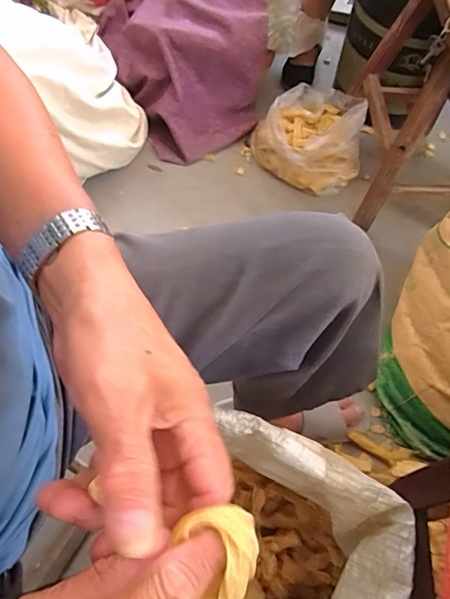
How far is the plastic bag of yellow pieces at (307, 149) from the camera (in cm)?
109.5
